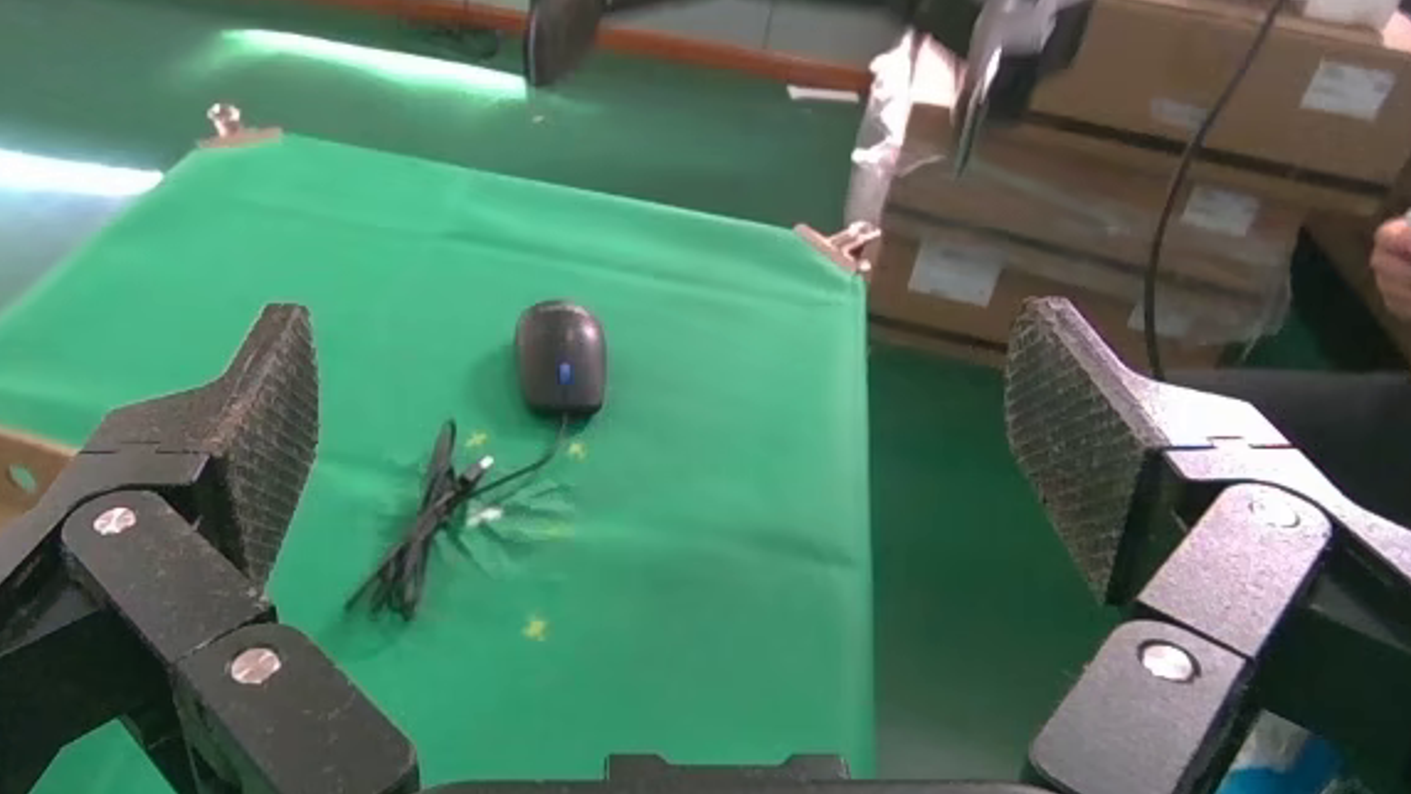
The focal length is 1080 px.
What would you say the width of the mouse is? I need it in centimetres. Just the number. 4.6
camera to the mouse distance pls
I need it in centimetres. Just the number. 54.7
